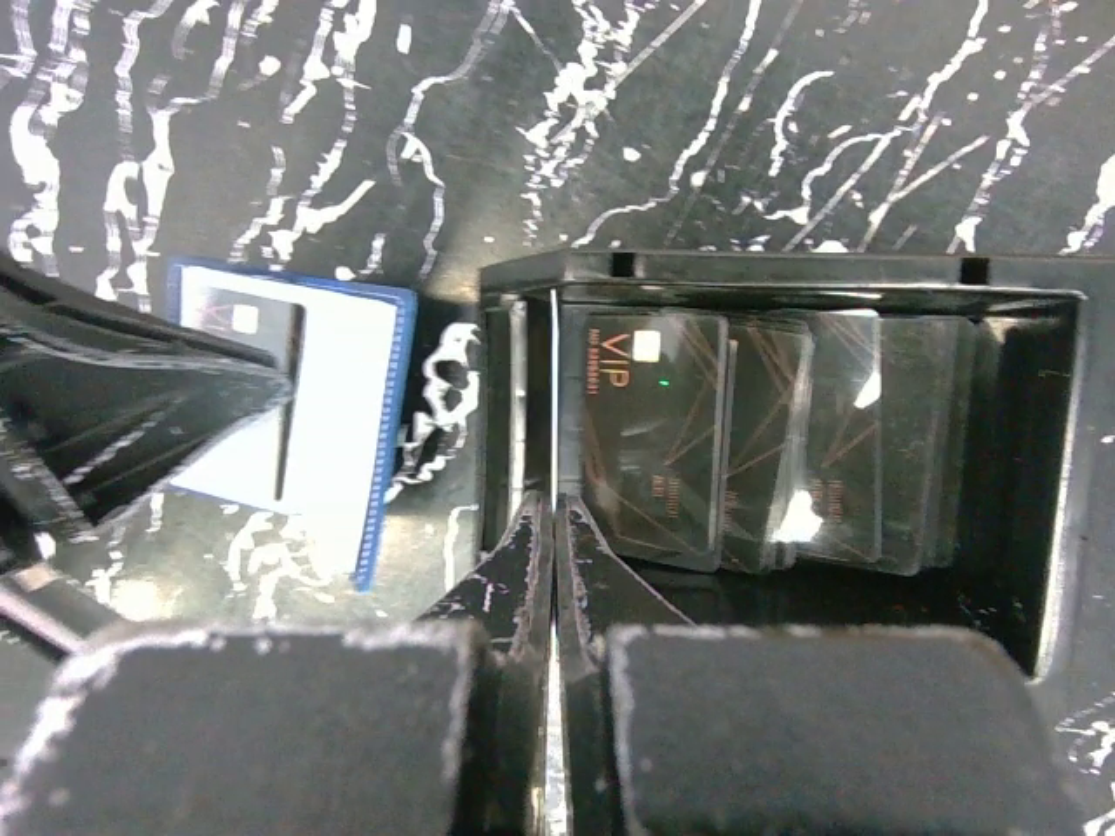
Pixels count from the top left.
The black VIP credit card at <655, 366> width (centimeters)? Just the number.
5.3
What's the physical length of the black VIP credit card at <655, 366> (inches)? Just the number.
3.6
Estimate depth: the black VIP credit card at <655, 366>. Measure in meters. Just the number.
0.249
